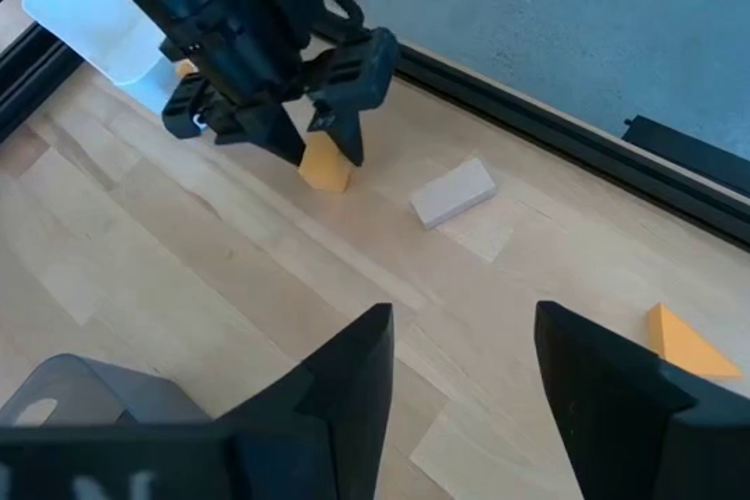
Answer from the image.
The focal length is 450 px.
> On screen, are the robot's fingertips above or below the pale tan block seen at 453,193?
Below.
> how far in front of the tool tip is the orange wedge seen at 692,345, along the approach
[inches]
6 in.
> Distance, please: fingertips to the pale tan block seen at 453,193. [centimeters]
24 cm.
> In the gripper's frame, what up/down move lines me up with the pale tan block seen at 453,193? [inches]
Down 1 in.
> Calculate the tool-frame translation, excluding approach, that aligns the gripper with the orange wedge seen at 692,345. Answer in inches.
Right 6 in, down 4 in.
